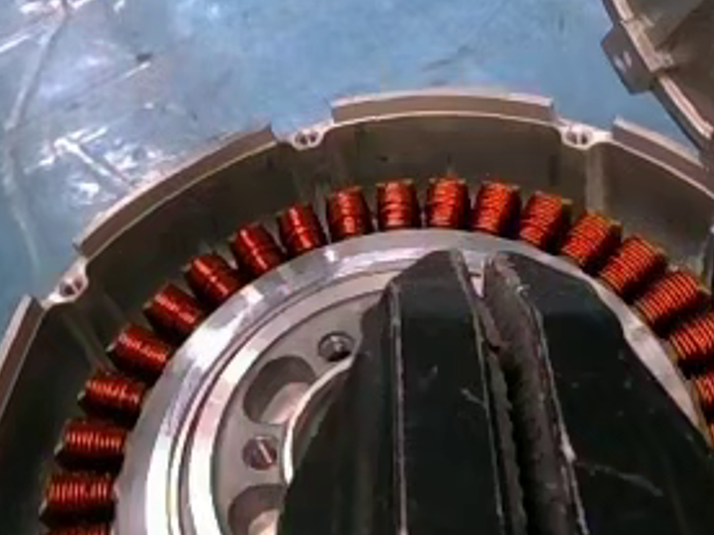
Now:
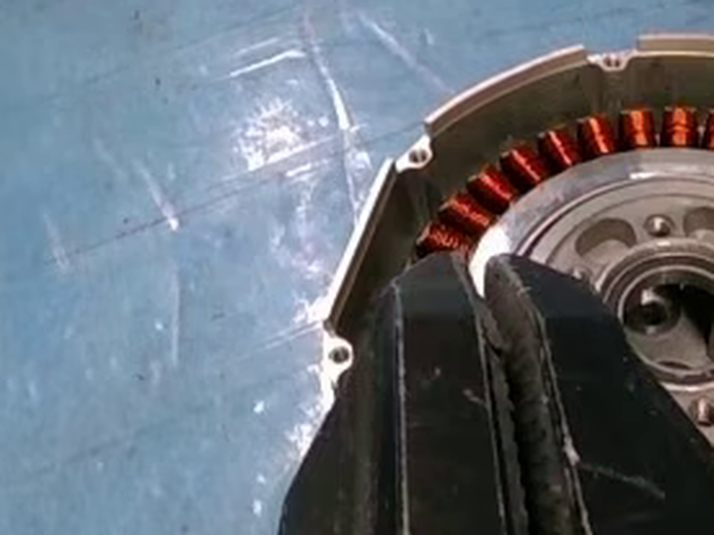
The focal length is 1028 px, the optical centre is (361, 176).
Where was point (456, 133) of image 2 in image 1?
[119, 251]
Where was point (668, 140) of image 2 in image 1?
[383, 223]
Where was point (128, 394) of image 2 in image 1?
out of view
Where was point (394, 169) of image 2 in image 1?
[38, 308]
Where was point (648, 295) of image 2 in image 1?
hidden
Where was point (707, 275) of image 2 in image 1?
hidden
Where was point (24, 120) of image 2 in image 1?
out of view
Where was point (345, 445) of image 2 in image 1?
on the gripper
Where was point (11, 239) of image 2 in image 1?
out of view
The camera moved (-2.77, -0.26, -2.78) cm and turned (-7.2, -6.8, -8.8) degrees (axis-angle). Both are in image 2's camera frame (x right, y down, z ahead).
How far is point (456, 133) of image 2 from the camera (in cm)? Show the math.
Same point in image 1: (119, 251)
Lens distortion: small
With the camera's turn undone = (119, 251) rotated by (7.2, 6.8, 8.8) degrees = (246, 94)
Disparity in x = 246 - 456 = -210 px
Pixels from centre = 246 - 361 = -115 px
Depth = (focal length · move right - pixels from centre · move ahead) / disparity = (1028 · (-2.77) - (-115) · (-2.78)) / (-210) = (-2847.56 - 319.7) / (-210) = -3167.26 / (-210) = 15.1 cm
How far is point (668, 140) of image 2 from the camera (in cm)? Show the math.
Same point in image 1: (383, 223)
Lens distortion: small
With the camera's turn undone = (383, 223) rotated by (7.2, 6.8, 8.8) degrees = (508, 106)
Disparity in x = 508 - 668 = -160 px
Pixels from centre = 508 - 361 = 147 px
Depth = (focal length · move right - pixels from centre · move ahead) / disparity = (1028 · (-2.77) - 147 · (-2.78)) / (-160) = (-2847.56 - (-408.66)) / (-160) = -2438.9 / (-160) = 15.2 cm
